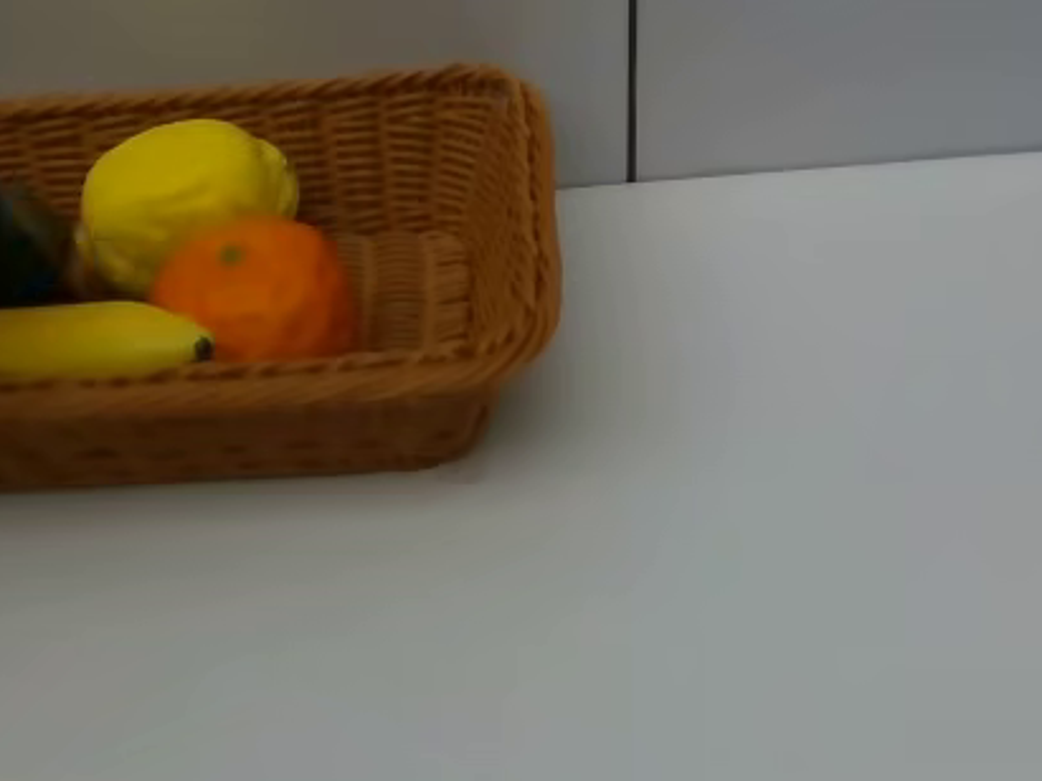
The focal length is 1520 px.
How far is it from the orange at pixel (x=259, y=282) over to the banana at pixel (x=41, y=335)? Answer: 3.1 inches.
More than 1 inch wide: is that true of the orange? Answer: Yes.
